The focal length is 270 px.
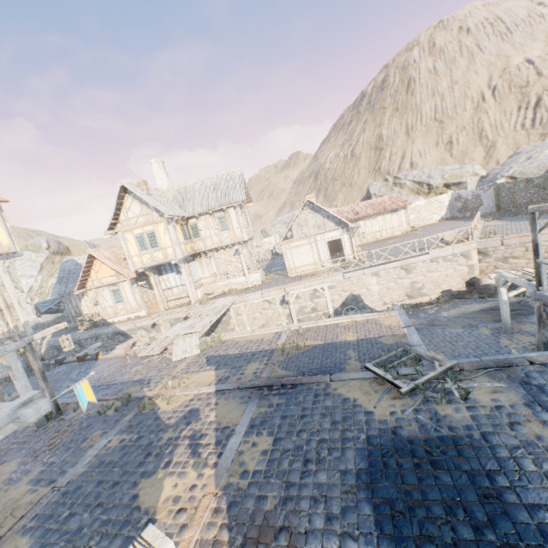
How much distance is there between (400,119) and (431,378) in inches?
3065

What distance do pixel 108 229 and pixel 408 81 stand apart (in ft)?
276

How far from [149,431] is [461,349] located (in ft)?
44.2

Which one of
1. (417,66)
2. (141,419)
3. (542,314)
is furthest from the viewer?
(417,66)

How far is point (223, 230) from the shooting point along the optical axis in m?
22.8

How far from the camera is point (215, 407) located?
7875 millimetres

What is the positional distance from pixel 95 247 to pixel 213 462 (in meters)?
60.5

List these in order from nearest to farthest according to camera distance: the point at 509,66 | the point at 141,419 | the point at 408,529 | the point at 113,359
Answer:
1. the point at 408,529
2. the point at 141,419
3. the point at 113,359
4. the point at 509,66

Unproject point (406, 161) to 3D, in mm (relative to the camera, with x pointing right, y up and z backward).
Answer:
(27596, 23488, -57156)

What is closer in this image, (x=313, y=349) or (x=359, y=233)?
(x=313, y=349)

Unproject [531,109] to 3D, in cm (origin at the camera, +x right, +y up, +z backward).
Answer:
(4352, 2788, -4634)

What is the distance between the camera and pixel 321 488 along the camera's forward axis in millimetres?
4750

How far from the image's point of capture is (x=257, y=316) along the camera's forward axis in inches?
815

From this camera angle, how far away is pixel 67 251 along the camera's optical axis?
49.7 meters

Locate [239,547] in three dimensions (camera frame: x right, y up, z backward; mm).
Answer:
(-529, -4173, -4180)

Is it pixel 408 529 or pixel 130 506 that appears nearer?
pixel 408 529

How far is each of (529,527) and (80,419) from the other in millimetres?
11357

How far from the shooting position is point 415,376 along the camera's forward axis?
6887 millimetres

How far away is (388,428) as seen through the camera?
561 centimetres

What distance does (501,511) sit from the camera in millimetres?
3783

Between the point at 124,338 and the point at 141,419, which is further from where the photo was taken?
the point at 124,338

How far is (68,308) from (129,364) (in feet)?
62.2

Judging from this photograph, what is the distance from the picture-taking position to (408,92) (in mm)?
69688
